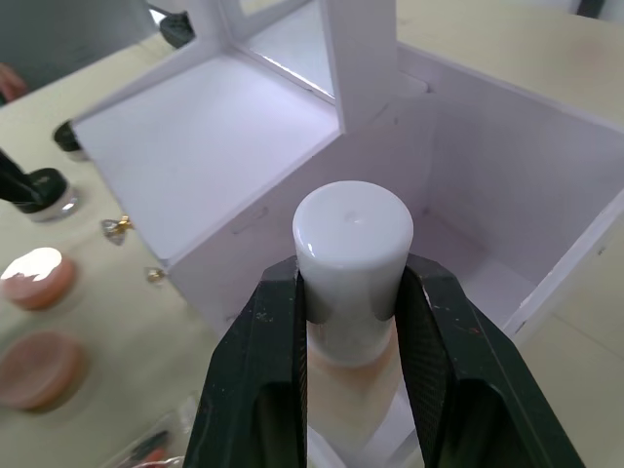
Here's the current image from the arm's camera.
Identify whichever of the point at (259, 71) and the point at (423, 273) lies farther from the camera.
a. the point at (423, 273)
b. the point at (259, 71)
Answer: b
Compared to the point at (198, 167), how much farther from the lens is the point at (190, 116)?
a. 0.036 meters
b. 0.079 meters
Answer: a
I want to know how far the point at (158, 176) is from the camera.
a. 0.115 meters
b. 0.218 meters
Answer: b
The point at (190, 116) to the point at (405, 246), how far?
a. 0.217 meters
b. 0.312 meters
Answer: a
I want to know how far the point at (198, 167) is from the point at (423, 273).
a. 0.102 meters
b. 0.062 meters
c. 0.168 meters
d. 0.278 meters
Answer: c
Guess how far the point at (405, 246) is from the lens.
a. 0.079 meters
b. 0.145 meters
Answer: a
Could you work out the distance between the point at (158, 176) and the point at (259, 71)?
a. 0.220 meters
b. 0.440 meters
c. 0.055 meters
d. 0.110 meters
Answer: d
